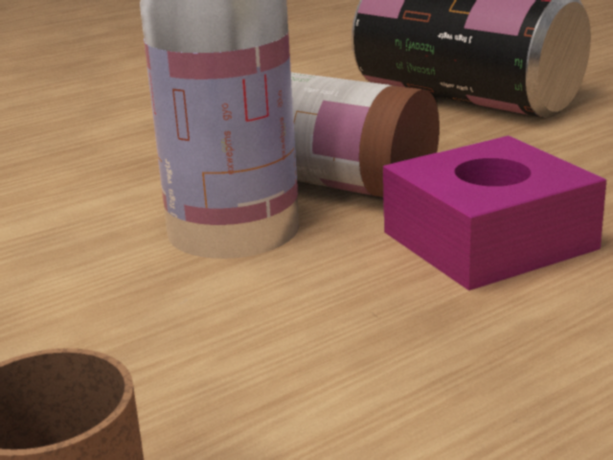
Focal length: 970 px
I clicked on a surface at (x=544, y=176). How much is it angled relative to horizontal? 0 deg
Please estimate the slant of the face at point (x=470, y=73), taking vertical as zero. 11 deg
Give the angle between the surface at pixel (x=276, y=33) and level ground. 90 deg
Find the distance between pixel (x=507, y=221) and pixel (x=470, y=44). 184 mm
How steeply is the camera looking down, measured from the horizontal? 25 deg
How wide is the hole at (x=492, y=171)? 30 mm
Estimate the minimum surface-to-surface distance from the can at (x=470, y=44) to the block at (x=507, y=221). 87 mm
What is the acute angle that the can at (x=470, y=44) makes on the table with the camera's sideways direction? 41 deg
